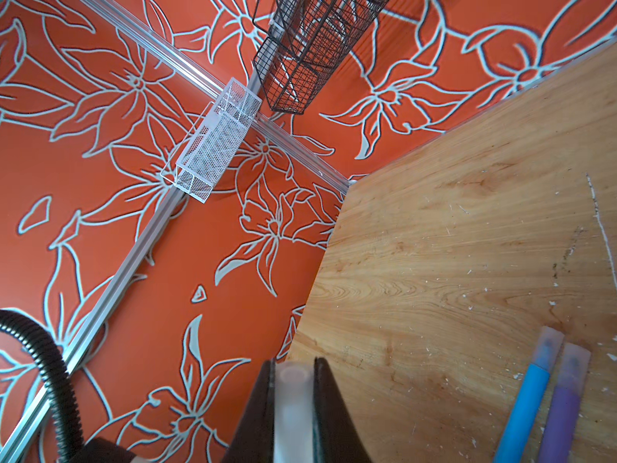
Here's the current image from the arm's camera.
Operator: Please tell me the depth of pixel (251, 139) as seen from the camera.
Robot: Around 76.0 cm
Operator: From where this photo was taken, how far away is pixel (391, 114)?
Robot: Around 59.8 cm
Operator: Give me the direct distance from pixel (566, 53) to pixel (101, 56).
Robot: Around 93.5 cm
